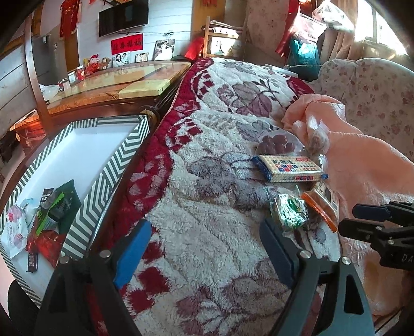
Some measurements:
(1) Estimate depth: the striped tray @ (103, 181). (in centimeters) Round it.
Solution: 16 cm
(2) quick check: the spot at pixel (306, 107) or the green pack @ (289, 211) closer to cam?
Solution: the green pack @ (289, 211)
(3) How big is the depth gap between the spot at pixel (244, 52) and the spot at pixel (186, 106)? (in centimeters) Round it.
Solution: 64 cm
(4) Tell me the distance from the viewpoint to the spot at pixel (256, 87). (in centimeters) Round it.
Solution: 42 cm
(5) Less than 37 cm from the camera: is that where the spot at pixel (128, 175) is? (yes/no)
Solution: yes
